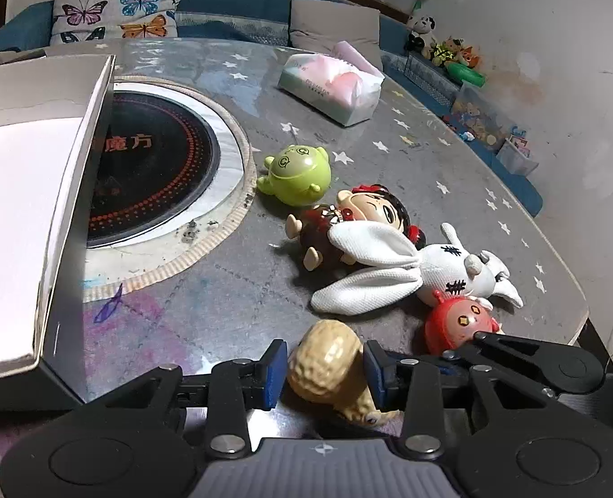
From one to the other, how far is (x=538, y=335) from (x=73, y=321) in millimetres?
406

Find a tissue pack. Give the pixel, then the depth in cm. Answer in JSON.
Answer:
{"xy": [331, 86], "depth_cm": 39.5}

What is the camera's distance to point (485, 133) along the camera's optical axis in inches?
65.59

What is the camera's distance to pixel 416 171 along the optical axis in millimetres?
413

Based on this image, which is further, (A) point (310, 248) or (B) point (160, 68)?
(B) point (160, 68)

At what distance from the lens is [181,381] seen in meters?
0.093

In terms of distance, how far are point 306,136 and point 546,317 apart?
359 millimetres

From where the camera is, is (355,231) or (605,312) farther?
(605,312)

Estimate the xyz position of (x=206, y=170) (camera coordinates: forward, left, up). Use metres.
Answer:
(0.284, 0.089, 0.070)

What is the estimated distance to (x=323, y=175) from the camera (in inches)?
10.02

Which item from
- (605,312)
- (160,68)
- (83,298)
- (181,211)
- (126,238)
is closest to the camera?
(83,298)

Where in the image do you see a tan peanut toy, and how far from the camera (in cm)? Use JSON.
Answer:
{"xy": [327, 364], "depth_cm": 15.3}

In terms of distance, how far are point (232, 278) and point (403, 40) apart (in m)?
2.568

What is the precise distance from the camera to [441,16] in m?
1.968

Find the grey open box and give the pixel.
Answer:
[77, 202]

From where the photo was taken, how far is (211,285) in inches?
8.23

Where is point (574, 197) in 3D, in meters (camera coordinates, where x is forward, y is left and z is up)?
(1.488, -1.570, 0.334)

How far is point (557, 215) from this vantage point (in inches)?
63.21

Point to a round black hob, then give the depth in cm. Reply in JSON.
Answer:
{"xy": [157, 166], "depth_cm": 26.7}

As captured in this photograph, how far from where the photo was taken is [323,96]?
0.406 meters

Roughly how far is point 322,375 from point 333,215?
106 millimetres
